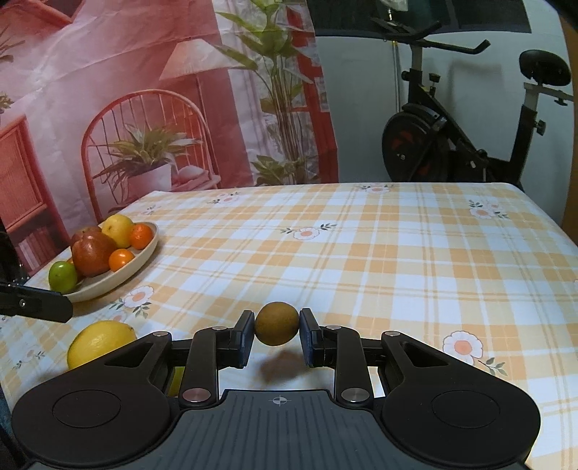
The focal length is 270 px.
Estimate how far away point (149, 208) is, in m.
0.573
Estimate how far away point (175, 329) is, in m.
0.223
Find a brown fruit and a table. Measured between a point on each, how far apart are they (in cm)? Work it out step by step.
Brown fruit: at (277, 324), depth ~ 13.9 cm
Table: at (397, 252), depth ~ 25.1 cm
Offset across the image ~ 12.6 cm
Depth offset = 25.1 - 13.9 = 11.2 cm
Total distance = sqrt(offset across the image**2 + depth offset**2) = sqrt(12.6**2 + 11.2**2) = 16.9 cm
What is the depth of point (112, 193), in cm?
69.8
